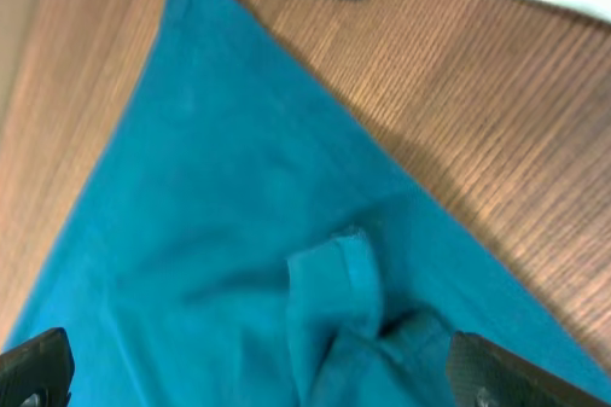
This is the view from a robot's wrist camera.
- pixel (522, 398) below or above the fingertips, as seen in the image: Below.
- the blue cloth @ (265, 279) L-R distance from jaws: Left: 0.2 cm.
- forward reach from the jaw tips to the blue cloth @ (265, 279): 9.6 cm.
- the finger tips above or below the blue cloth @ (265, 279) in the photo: Below.
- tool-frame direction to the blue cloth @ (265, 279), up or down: Down.
